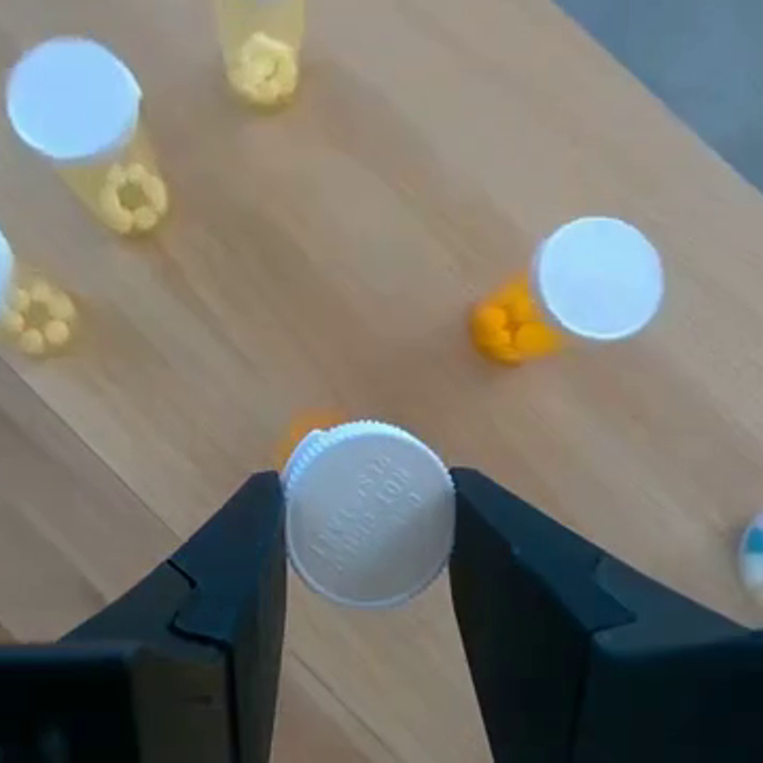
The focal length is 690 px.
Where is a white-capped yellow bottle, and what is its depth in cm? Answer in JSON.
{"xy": [75, 94], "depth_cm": 14.1}
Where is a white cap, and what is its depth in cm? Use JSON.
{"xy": [367, 477], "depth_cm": 10.1}
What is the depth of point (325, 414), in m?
0.199
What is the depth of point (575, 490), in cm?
19.8
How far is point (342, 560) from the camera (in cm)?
10.0
